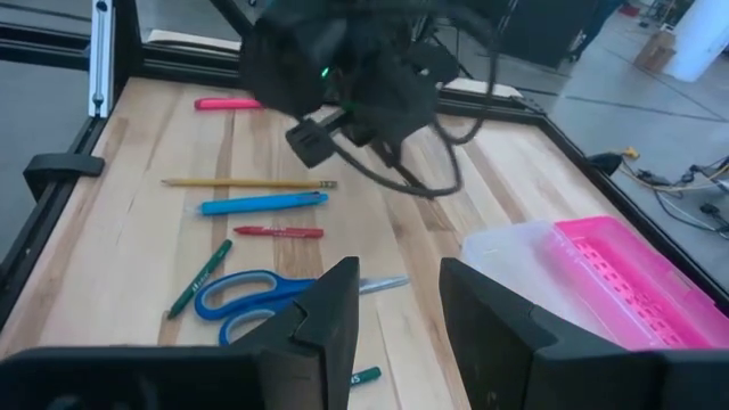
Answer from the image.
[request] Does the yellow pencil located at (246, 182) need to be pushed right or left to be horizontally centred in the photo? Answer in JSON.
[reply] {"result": "right"}
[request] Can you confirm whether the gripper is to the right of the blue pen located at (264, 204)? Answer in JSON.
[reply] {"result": true}
